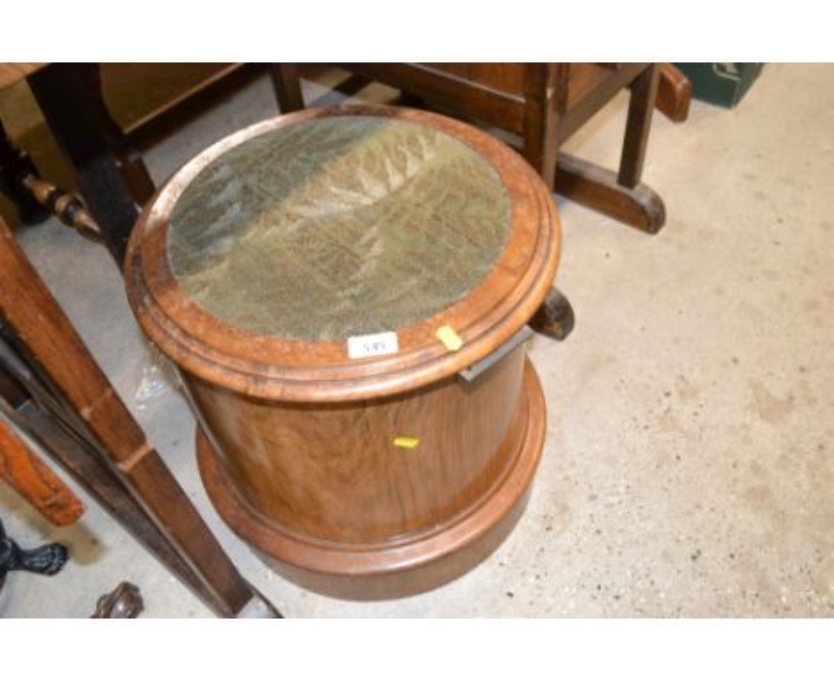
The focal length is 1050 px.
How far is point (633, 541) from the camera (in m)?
1.36
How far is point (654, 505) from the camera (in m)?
1.39
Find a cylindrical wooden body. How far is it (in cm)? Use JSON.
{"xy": [367, 419], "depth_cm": 103.1}
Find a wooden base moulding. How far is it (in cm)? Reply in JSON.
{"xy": [410, 546], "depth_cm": 122.0}
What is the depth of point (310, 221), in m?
1.09
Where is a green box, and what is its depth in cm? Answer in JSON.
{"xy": [720, 81], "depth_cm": 203.5}
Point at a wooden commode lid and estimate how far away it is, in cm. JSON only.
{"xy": [343, 254], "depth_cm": 105.7}
